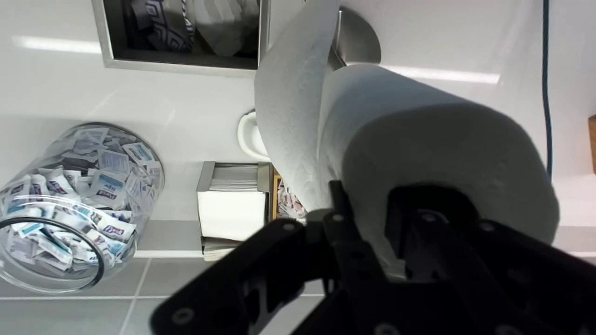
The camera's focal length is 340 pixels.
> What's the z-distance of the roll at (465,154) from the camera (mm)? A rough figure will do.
139 millimeters, roughly.
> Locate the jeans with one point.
I can't see the jeans here.
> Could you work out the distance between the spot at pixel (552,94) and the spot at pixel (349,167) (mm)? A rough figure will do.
About 782 millimeters, straight-line.
